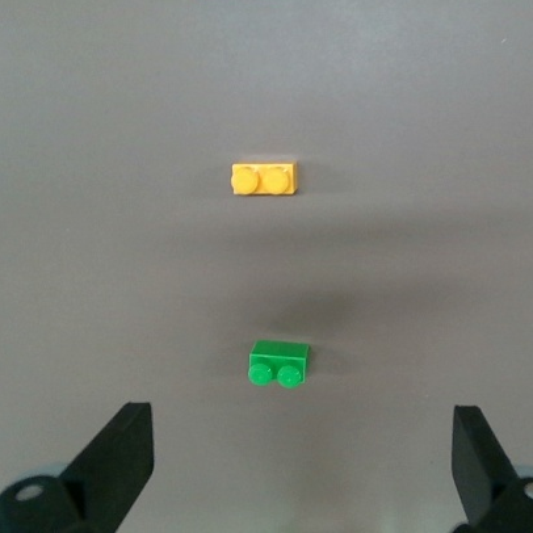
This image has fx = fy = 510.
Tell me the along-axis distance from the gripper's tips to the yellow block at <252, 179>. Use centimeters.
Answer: 35.7
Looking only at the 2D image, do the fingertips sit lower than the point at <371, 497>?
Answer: no
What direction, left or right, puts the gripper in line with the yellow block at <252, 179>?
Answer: left
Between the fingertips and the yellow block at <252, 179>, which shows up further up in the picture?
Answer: the yellow block at <252, 179>
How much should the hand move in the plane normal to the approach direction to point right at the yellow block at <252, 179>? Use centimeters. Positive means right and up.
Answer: [-7.6, 7.6]
